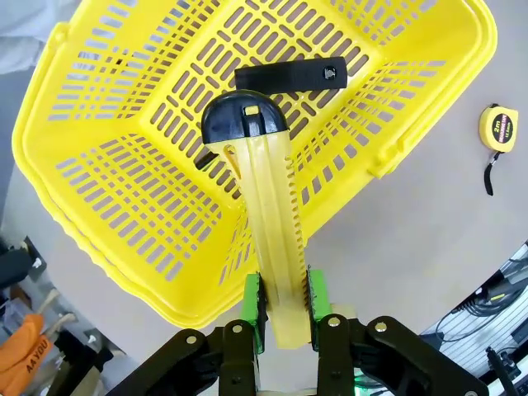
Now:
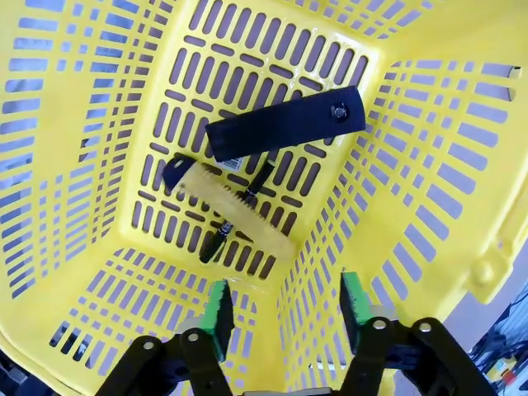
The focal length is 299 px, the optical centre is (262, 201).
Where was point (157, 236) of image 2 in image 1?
[167, 135]
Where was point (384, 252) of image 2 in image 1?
[327, 161]
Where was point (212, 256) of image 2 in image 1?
[203, 167]
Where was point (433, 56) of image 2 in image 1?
[407, 59]
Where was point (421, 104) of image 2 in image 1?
[386, 84]
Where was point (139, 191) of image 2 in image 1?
[168, 96]
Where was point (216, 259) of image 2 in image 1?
[204, 169]
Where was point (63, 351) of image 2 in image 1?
[63, 175]
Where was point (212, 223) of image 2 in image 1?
hidden
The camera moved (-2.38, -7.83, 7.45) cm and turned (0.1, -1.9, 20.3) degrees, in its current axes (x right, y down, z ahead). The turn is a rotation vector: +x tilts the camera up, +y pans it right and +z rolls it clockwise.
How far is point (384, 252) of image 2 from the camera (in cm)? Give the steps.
In image 1: (327, 161)
Lens distortion: too large to triangulate
Depth ~ 15.9 cm
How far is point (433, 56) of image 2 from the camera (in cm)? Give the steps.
In image 1: (407, 59)
Lens distortion: too large to triangulate
Depth ~ 15.9 cm
